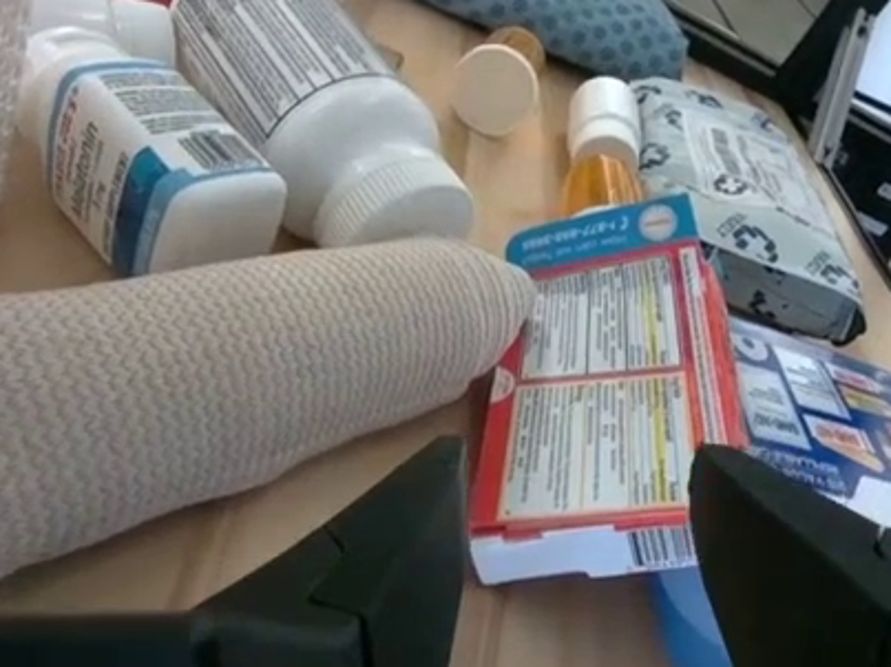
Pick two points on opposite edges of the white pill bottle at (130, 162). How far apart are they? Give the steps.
True span: about 4.9 cm
Edge pixels: (74, 219), (197, 96)
Span in pixels = sqrt((197 - 74)^2 + (219 - 96)^2) = 174 px
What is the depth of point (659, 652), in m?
0.217
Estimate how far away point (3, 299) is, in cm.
13.8
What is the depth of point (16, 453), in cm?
12.9
